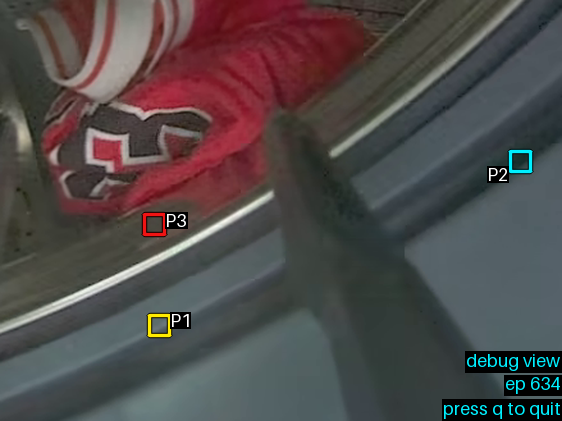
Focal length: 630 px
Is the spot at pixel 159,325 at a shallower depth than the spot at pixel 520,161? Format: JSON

{"value": false}

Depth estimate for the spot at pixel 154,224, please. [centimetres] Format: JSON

{"value_cm": 23}

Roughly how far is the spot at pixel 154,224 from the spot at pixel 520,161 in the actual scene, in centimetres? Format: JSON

{"value_cm": 12}

